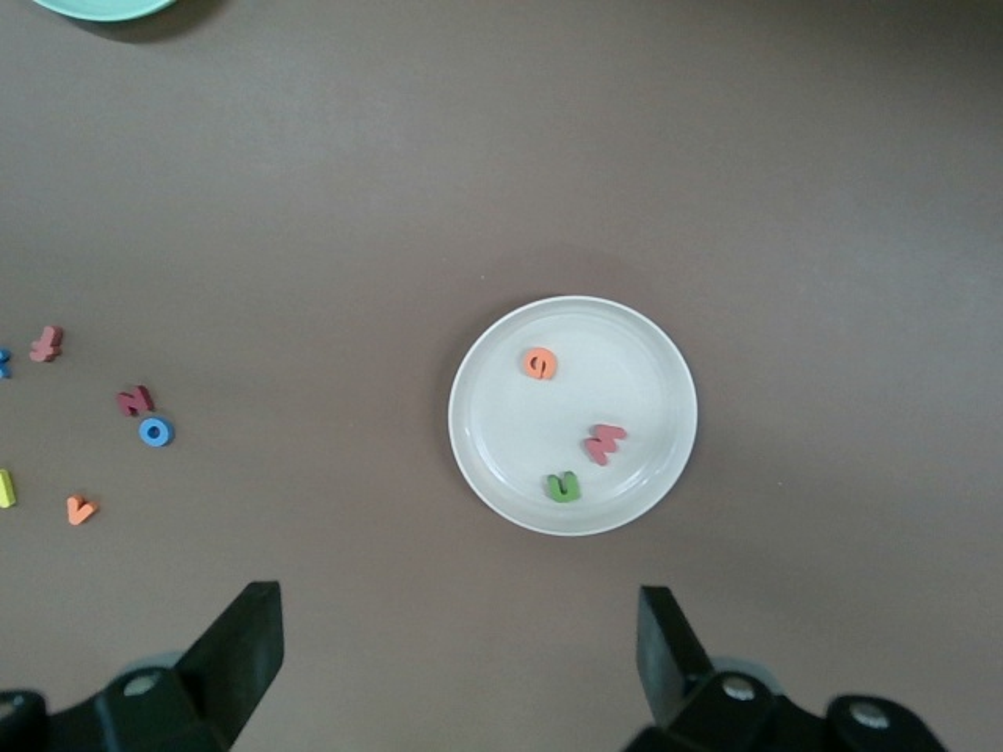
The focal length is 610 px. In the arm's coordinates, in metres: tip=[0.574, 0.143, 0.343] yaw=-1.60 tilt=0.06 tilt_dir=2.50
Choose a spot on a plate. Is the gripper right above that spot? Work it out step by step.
Plate: pixel (521, 426)
Where the gripper would land: (502, 382)
Gap right in the image ≈ 0.014 m
Gap up in the image ≈ -0.039 m
Image right, in the arm's axes = (cos(yaw), sin(yaw)) = (cos(-1.60), sin(-1.60)) = (-0.029, -1.000)
Image up, in the arm's axes = (-sin(yaw), cos(yaw)) = (1.000, -0.029)
Move = gap right × image right + gap up × image up = 0.014 × (-0.029, -1.000) + (-0.039) × (1.000, -0.029) = (-0.039, -0.013) m
Target = tip + move = (0.574, 0.143) + (-0.039, -0.013) = (0.535, 0.130) m
Distance to move = √((-0.039)² + (-0.013)²) = 0.041 m
Lined up (within 0.02 m)? 0.041 ≥ 0.02, so no
